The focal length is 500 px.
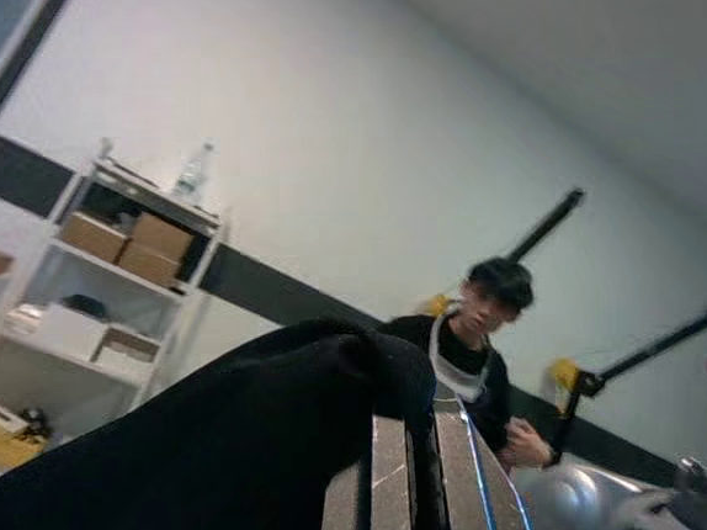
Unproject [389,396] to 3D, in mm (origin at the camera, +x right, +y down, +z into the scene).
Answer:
(7, 24, 90)

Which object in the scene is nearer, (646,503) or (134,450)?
(134,450)

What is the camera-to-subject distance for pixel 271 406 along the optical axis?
10.1cm

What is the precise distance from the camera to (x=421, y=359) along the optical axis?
100 mm

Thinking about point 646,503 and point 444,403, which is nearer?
point 444,403

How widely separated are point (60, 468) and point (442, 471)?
0.295 ft

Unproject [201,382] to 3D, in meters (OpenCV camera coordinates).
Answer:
(-0.034, 0.027, 0.113)

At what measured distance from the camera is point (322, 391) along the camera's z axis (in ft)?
0.33

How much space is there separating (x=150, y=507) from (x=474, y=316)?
1.31 metres

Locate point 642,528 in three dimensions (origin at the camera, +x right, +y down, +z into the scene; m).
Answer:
(0.180, 0.164, 0.304)

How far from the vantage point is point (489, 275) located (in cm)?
135.4

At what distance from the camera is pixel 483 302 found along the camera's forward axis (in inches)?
52.87

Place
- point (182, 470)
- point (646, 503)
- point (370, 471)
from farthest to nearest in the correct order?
point (646, 503)
point (182, 470)
point (370, 471)

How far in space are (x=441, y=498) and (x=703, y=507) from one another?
1.004ft

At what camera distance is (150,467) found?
11.0 centimetres

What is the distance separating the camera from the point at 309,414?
0.319ft

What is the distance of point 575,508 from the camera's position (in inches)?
14.16

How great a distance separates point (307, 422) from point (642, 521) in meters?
0.31

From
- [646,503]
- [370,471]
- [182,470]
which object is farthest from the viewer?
[646,503]

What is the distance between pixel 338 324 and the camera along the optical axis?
125 mm

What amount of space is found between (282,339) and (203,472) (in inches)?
1.88

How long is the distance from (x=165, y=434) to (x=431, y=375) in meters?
0.06

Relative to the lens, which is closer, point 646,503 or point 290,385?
point 290,385
